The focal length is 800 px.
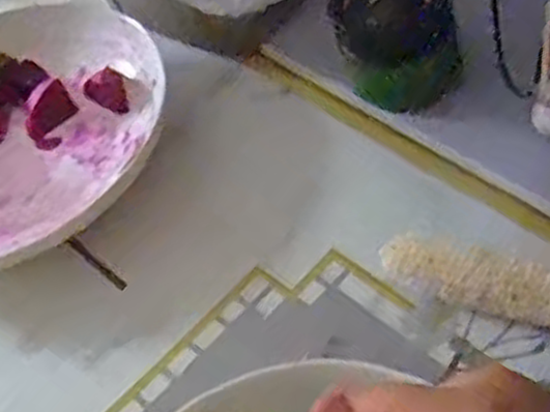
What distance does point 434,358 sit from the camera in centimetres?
38.8

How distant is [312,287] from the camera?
0.432 metres

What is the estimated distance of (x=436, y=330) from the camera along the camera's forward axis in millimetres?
395

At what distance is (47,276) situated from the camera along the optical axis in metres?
0.477

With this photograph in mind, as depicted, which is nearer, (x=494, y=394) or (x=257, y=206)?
(x=494, y=394)

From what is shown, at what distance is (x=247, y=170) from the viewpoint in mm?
491

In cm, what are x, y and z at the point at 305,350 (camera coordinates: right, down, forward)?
(1.7, 7.3, 41.4)

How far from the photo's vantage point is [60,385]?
0.439 meters

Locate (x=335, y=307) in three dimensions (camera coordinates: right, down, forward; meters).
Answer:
(0.032, 0.053, 0.420)

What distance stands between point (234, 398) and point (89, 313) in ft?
0.457

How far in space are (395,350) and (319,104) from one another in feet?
0.590

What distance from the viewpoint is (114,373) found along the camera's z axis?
434 millimetres

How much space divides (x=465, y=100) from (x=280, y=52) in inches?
5.25

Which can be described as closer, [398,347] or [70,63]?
[398,347]

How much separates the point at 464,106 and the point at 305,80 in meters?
0.110

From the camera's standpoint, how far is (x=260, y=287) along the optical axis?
17.25 inches

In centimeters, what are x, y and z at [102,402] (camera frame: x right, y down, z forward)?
(-8.3, 9.8, 42.6)

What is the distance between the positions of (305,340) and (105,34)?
0.857 ft

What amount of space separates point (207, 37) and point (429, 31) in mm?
167

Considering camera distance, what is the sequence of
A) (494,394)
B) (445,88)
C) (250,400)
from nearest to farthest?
1. (494,394)
2. (250,400)
3. (445,88)

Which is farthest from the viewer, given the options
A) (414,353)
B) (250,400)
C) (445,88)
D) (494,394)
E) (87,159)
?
(87,159)

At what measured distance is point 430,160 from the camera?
458 mm

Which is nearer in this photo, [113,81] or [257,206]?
[257,206]
